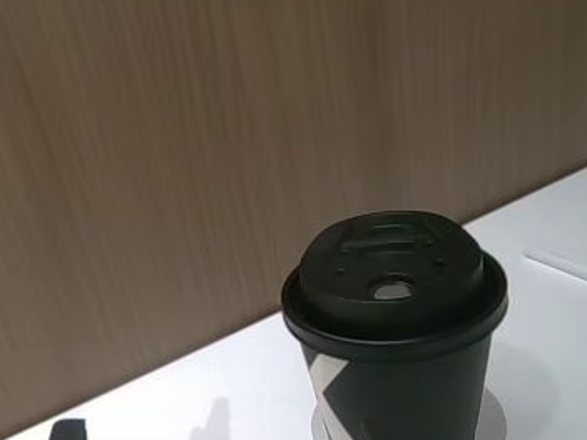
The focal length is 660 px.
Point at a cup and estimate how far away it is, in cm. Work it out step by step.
Location: (395, 300)
Endpoints: (290, 330), (488, 356)
Span in pixels = √((488 − 290)² + (356 − 330)²) = 200 px
True span ≈ 7.5 cm
Distance from the camera = focal length × true span / span in pixels = 660 × 7.5 / 200 = 24.8 cm
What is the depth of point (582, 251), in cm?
43.7
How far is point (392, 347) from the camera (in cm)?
23.1
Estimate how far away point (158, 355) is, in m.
0.417
